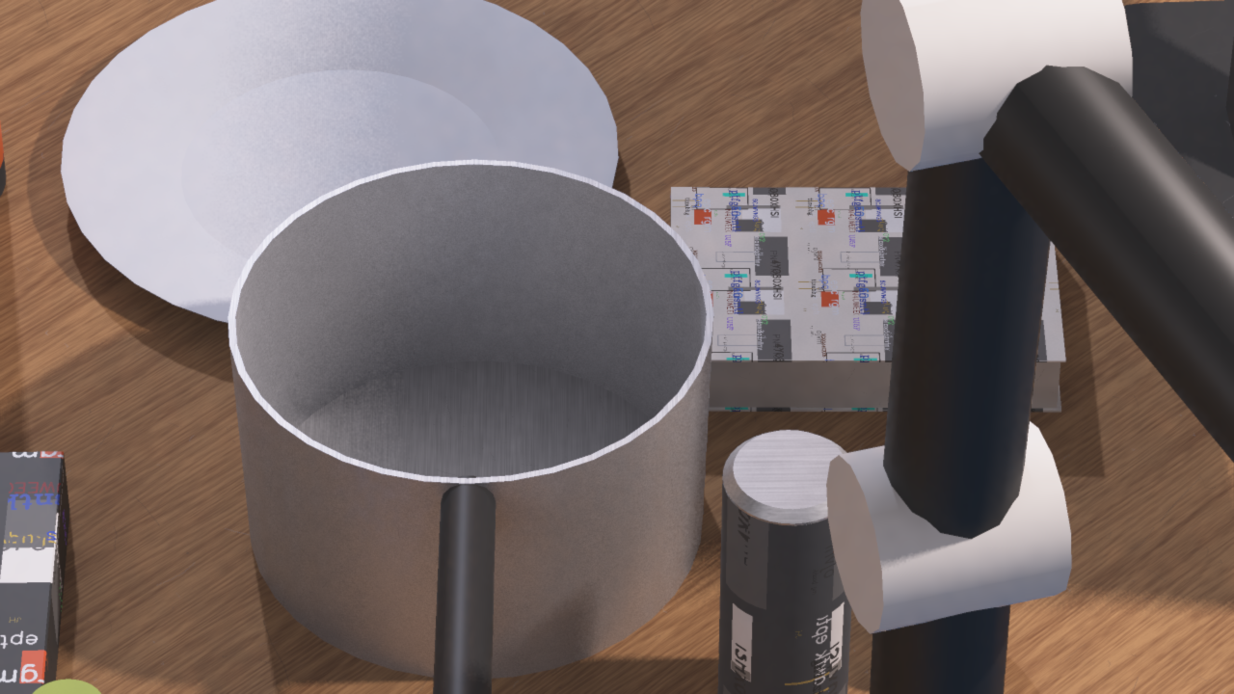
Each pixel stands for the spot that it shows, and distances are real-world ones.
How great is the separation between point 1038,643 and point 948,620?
0.798 feet

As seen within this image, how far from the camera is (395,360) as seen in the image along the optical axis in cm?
210.5

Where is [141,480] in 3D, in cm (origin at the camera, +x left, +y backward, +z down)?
(20.5, -206.5, 5.8)

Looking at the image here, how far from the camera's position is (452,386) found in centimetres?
210.3

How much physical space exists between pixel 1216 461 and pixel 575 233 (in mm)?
295

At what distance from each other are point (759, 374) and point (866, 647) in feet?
0.501

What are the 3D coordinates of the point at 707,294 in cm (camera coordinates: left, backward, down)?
(-3.7, -198.1, -2.2)

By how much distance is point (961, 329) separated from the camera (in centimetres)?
165.0

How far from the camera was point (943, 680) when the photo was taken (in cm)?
177.8

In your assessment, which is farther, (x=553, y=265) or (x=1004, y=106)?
(x=553, y=265)

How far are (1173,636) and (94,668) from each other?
0.448 meters

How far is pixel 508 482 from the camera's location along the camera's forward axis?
1.899 meters

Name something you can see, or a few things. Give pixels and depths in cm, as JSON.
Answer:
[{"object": "pot", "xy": [477, 381], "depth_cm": 210.6}]

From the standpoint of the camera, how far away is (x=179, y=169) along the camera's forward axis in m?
2.212

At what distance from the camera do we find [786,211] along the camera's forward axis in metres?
2.150

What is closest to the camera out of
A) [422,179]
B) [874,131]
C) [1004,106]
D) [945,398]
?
[1004,106]

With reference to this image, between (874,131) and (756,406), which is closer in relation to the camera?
(756,406)

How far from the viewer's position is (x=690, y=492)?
1988 mm
